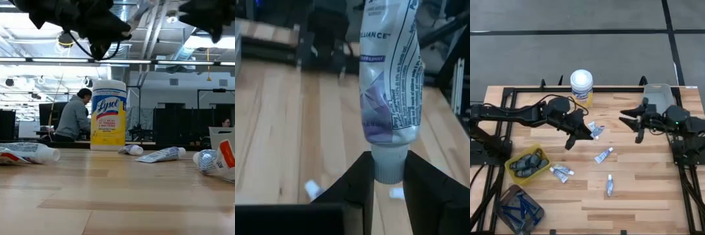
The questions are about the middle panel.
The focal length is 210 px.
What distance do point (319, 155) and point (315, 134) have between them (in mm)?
47

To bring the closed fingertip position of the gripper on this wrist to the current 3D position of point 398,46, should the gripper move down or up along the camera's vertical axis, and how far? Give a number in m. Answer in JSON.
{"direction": "up", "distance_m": 0.047}

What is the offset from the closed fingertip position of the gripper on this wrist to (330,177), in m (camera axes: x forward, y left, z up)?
(0.238, 0.054, -0.077)

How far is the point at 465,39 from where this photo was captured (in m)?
0.536

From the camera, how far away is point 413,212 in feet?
0.259

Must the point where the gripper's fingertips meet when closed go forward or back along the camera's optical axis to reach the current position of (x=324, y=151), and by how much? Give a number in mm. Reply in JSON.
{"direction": "forward", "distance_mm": 269}

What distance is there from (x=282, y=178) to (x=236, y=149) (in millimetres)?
89

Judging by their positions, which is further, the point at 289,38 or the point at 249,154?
the point at 289,38

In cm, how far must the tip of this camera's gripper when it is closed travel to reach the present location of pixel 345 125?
32.7

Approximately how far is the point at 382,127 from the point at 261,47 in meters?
0.530

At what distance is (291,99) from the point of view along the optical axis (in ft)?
1.476

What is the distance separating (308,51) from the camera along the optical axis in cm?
52.1

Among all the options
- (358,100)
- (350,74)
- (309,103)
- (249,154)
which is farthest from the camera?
(350,74)

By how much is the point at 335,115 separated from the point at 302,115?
0.220ft

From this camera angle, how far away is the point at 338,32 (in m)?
0.492

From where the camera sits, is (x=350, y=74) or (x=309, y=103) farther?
(x=350, y=74)

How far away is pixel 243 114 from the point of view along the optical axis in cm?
39.5

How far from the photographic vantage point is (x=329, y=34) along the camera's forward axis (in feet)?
1.635

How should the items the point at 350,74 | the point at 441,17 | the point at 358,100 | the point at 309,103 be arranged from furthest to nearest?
the point at 441,17 → the point at 350,74 → the point at 358,100 → the point at 309,103

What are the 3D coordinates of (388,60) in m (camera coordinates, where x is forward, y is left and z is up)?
(0.081, -0.014, 0.022)

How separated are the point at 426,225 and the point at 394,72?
2.19 inches

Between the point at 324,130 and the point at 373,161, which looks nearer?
the point at 373,161

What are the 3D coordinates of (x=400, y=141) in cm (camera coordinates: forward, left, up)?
(8.7, -2.0, -1.0)

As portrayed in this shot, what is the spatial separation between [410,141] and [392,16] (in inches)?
1.98

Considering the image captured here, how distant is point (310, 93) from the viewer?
1.564 feet

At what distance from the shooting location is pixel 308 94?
47.2 cm

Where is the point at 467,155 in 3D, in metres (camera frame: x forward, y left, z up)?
(0.457, -0.261, -0.087)
